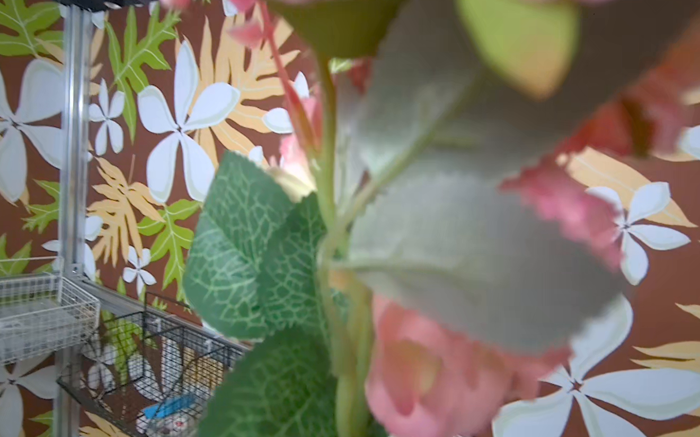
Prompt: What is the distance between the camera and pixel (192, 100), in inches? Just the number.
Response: 25.2

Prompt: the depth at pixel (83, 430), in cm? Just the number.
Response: 82.6

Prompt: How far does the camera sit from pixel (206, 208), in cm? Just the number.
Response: 9.8

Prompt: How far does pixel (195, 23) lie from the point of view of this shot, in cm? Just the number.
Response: 63.4

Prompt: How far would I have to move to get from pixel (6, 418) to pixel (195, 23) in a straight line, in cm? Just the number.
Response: 86.2

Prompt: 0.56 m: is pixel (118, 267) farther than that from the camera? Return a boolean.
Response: True

